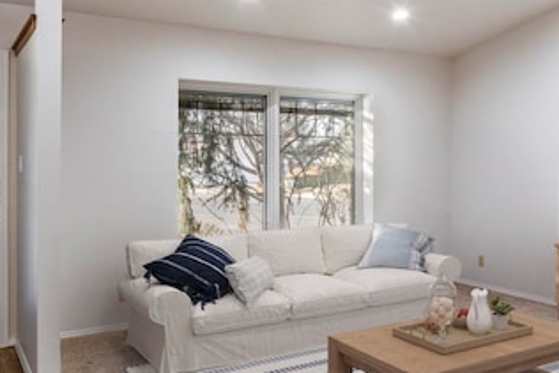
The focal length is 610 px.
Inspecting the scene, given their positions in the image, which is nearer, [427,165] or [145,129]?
[145,129]

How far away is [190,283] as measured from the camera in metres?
4.15

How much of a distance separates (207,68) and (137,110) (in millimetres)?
714

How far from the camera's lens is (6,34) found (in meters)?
4.81

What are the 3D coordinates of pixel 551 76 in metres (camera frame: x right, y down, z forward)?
(2.53, -1.02, 5.38)

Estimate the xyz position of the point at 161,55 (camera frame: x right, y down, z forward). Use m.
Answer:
(-0.96, -1.09, 5.27)

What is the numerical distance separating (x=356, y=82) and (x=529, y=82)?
5.64 ft

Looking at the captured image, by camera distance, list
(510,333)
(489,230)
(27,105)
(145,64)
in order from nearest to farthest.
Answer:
1. (510,333)
2. (27,105)
3. (145,64)
4. (489,230)

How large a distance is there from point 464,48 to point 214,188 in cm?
305

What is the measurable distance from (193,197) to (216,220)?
1.01 feet

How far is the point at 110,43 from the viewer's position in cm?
509

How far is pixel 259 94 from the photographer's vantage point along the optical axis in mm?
5851

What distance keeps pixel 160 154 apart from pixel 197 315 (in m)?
1.74

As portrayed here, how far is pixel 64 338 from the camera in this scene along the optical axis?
496cm

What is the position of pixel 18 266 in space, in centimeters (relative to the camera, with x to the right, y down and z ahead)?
(-182, 56, 471)

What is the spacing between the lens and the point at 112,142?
16.8ft

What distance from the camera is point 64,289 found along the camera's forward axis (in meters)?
5.00

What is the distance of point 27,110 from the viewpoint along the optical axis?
4087 millimetres

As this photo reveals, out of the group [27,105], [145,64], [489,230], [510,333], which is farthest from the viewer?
[489,230]

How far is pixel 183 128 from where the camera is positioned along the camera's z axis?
217 inches

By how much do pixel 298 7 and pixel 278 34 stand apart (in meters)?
0.59

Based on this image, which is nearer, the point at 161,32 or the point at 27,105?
the point at 27,105
